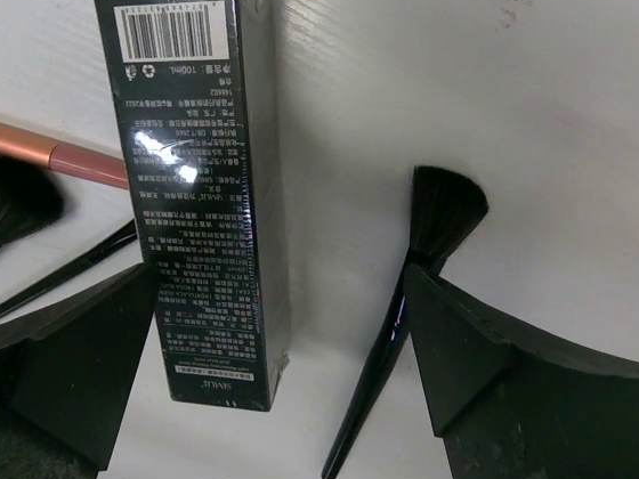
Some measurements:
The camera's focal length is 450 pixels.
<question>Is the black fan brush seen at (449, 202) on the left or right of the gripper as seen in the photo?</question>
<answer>right</answer>
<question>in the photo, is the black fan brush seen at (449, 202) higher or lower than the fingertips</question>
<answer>higher</answer>
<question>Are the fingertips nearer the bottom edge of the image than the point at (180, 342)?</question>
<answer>no</answer>
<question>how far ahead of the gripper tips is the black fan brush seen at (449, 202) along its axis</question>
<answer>~2.8 cm</answer>
